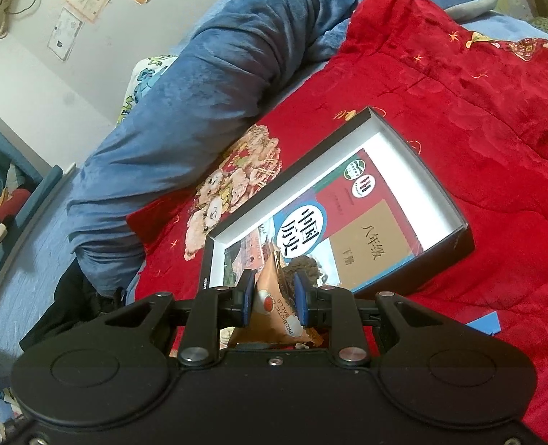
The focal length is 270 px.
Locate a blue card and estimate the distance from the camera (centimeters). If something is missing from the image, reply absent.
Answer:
(485, 322), 12.9 cm
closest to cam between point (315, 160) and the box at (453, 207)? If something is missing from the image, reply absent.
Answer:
I'd say the box at (453, 207).
